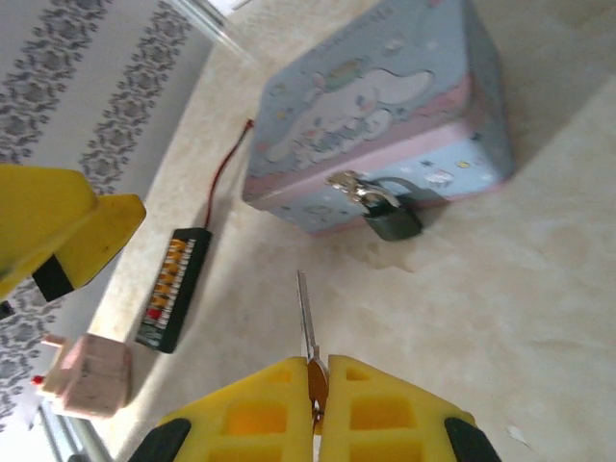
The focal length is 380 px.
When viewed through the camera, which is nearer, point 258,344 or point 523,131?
point 523,131

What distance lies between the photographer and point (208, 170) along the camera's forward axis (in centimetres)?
52.2

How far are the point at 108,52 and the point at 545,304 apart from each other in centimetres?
74.8

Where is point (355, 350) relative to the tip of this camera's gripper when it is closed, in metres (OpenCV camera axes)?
(0.032, 0.044, 0.166)

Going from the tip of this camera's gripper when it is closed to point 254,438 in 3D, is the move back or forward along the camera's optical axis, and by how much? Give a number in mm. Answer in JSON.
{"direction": "back", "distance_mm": 35}

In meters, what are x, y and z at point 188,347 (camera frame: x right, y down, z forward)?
(-0.126, 0.118, 0.396)

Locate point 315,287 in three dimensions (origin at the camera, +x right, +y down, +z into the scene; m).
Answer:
(0.006, 0.042, 0.307)

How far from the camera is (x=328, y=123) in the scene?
0.814 ft

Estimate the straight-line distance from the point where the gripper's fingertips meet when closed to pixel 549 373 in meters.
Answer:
0.149

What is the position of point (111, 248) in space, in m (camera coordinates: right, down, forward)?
(-0.117, 0.008, 0.224)

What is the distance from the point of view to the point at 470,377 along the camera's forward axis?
0.671ft

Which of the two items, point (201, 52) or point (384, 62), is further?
point (201, 52)

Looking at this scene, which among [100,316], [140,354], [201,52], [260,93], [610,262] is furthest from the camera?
[201,52]

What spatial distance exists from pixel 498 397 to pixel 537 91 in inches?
7.37

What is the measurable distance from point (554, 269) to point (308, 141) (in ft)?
0.537

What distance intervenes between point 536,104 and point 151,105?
66.7cm

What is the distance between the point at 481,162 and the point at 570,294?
3.21 inches

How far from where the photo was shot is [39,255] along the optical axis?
115 mm

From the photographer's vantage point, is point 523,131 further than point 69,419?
No

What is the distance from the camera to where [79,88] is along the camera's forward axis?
62.8cm

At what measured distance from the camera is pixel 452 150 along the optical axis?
0.661ft

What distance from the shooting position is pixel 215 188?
17.96 inches

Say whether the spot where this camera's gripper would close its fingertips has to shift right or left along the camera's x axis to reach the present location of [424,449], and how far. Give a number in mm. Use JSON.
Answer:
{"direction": "right", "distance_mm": 17}

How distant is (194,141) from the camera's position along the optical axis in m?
0.598

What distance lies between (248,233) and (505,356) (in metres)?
0.270

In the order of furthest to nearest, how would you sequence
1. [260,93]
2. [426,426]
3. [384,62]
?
[260,93]
[384,62]
[426,426]

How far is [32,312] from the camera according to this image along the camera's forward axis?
0.608 meters
